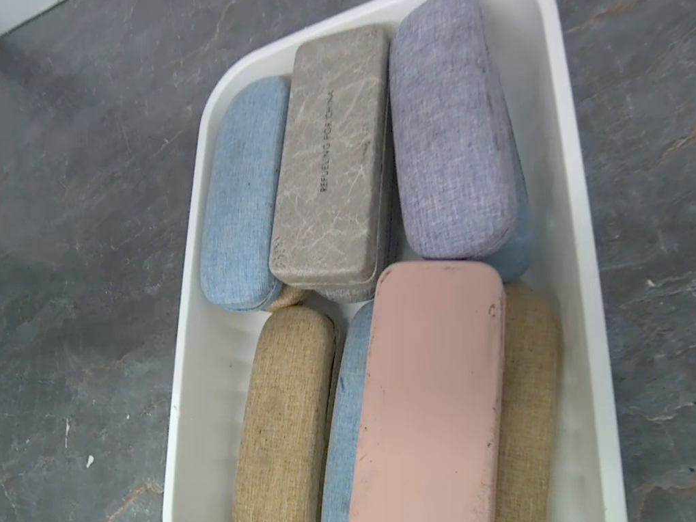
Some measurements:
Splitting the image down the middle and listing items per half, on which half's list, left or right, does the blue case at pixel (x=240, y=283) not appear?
right
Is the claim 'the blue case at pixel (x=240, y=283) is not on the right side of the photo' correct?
yes
